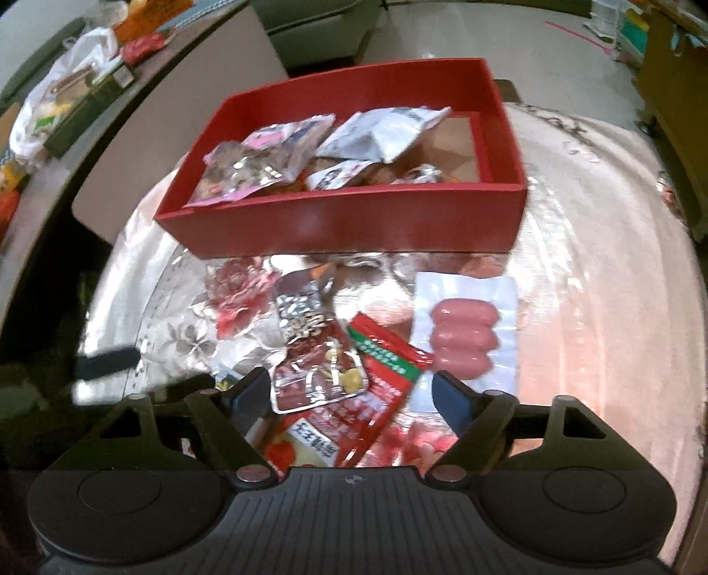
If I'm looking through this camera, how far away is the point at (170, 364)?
0.261 m

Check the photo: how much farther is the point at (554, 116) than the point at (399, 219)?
0.072 m

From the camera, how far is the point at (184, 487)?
0.047 m

